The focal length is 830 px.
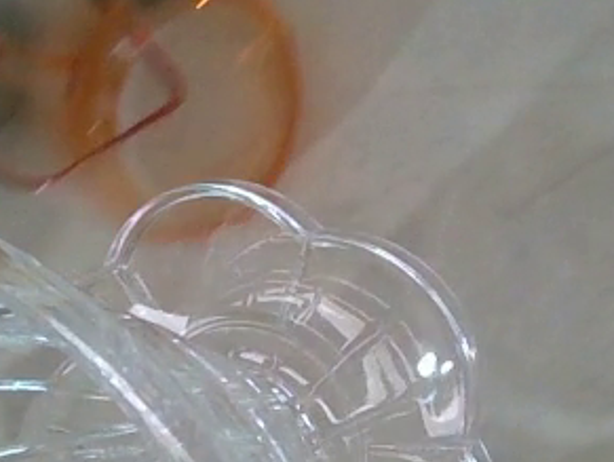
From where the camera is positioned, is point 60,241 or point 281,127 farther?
point 60,241

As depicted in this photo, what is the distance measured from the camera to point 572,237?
260mm

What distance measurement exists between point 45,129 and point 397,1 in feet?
0.474

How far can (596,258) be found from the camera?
0.256m

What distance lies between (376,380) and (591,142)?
0.332ft

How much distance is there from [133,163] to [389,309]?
0.133 m

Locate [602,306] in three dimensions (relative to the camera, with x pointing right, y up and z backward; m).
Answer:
(0.091, -0.023, -0.254)

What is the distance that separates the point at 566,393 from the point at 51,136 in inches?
8.60

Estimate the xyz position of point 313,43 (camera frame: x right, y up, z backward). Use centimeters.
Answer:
(0.2, 6.8, -31.1)

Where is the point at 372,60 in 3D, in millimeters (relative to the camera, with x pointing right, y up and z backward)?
(23, 59, -299)

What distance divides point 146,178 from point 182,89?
1.54 inches

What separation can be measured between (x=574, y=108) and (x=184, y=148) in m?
0.152

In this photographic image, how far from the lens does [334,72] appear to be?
1.004ft

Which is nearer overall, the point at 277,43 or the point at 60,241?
the point at 277,43

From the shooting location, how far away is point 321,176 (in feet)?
1.003

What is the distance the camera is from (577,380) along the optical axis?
256mm

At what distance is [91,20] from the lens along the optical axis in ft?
1.105

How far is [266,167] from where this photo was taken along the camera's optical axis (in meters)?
0.317

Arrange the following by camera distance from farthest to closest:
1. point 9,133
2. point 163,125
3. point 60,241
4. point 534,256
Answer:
point 60,241 > point 163,125 > point 9,133 > point 534,256

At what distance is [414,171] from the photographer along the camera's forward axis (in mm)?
288

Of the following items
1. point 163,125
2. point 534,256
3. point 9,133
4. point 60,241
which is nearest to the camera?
point 534,256

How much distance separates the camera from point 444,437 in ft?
0.884
